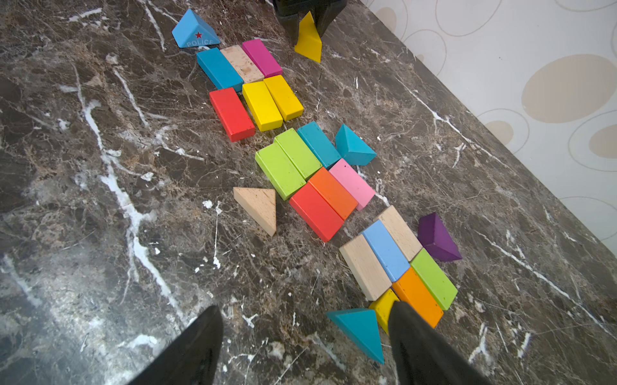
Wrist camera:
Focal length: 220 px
What is the depth gap between the gripper fingertips and the pink block at (x=341, y=170), along the approach direction only, in centimeters? No need to be exact.
19
If I wanted my jaws lined up with the bare wood block at (x=361, y=258), how far would I slide sideways, in centimeters? No need to be exact. Positive means right.
6
Which way to the orange brick at (x=410, y=289) from the tool tip, left or right?
right
